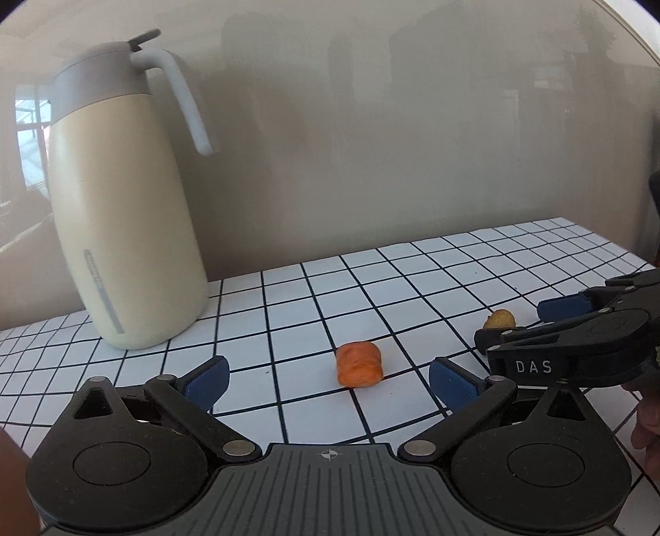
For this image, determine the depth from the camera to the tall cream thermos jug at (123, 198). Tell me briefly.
19.1 centimeters.
